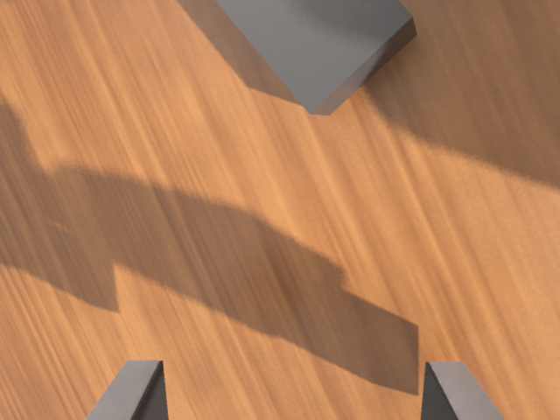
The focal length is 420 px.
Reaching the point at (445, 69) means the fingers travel 1.5 in to the right, 3.4 in up and 0.7 in forward.
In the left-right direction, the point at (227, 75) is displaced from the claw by 0.8 in to the left.
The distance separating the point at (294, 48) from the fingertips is 3.5 in.
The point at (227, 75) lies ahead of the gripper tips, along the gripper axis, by 1.5 in.
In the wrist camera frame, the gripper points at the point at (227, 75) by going up.
